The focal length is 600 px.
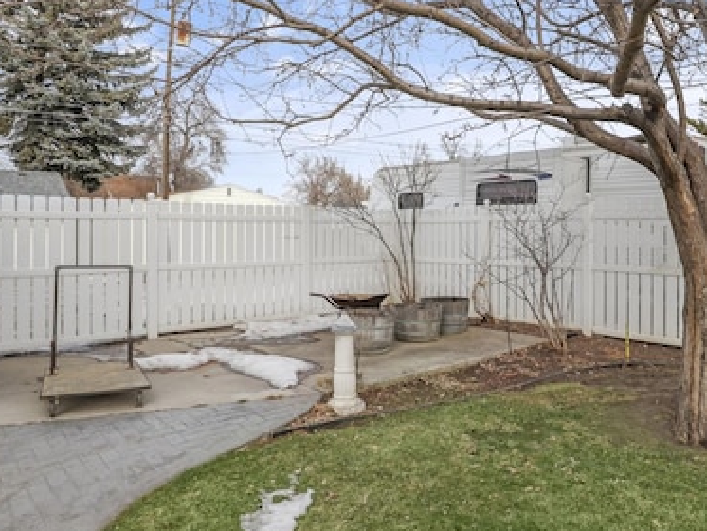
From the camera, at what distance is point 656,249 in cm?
672

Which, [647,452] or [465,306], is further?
[465,306]

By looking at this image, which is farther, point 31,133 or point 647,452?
point 31,133

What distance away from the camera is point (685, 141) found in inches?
142

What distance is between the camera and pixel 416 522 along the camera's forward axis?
3012 millimetres

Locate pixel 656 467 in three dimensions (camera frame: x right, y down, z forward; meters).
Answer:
(1.86, 1.24, 3.44)

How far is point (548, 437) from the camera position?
4.05 meters

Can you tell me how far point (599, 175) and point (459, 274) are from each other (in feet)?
11.8

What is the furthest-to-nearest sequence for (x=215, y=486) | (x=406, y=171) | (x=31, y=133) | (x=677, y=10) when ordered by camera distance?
(x=31, y=133)
(x=406, y=171)
(x=677, y=10)
(x=215, y=486)

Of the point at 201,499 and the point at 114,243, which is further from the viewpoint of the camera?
the point at 114,243

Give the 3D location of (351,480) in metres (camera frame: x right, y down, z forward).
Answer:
(0.00, 1.27, 3.54)

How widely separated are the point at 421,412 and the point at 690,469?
2.03 m

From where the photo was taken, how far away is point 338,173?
2808cm

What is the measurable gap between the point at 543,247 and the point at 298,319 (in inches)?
149

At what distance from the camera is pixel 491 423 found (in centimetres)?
438

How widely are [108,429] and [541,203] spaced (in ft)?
22.3

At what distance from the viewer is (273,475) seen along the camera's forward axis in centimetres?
371

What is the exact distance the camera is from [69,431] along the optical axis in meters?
4.60

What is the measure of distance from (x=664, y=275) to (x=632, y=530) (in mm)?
4659

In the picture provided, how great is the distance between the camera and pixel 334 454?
3.97 m

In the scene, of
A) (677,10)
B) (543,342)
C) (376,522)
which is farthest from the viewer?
(543,342)

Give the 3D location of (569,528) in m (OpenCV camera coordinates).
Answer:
(1.07, 1.30, 2.83)

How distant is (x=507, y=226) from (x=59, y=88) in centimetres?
1258
